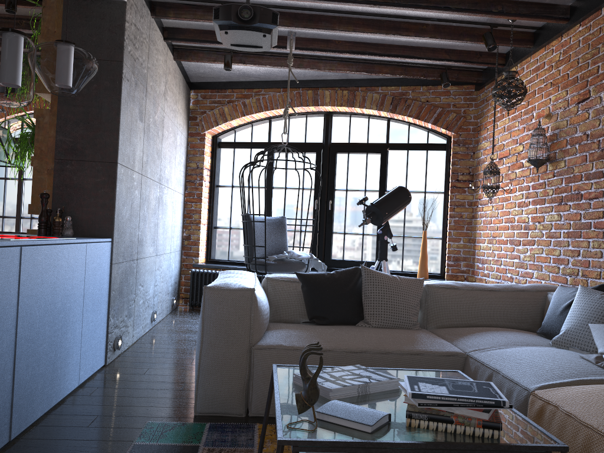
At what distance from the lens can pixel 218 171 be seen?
6.64 meters

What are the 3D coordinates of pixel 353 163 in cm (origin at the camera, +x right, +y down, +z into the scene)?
(433, -560, 4387)

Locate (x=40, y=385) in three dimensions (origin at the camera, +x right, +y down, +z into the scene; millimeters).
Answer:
(-1213, 723, 2432)

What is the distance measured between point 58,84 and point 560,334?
9.94 ft

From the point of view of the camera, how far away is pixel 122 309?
3.77 metres

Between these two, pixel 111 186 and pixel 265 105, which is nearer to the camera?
pixel 111 186

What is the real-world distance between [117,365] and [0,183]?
4121 centimetres

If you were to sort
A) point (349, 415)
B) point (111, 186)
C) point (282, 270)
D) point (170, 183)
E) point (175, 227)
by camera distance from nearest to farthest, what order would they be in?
point (349, 415), point (111, 186), point (282, 270), point (170, 183), point (175, 227)

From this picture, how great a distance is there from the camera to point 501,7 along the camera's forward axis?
151 inches

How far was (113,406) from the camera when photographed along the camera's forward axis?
2677 millimetres

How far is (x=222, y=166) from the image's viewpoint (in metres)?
43.8

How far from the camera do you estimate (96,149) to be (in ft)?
11.3

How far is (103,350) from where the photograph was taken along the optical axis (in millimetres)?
3386

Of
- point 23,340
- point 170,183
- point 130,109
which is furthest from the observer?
point 170,183

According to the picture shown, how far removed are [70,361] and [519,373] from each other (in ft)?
7.38

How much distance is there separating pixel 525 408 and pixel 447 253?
369 cm

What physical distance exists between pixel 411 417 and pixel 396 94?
16.0ft

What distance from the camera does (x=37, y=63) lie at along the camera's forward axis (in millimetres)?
2874

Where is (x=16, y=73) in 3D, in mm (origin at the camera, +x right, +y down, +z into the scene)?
(-1285, -705, 2356)

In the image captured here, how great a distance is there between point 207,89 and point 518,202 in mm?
3808

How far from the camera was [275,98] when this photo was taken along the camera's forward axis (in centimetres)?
611

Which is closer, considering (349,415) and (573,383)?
(349,415)

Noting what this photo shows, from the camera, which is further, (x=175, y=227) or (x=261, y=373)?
(x=175, y=227)
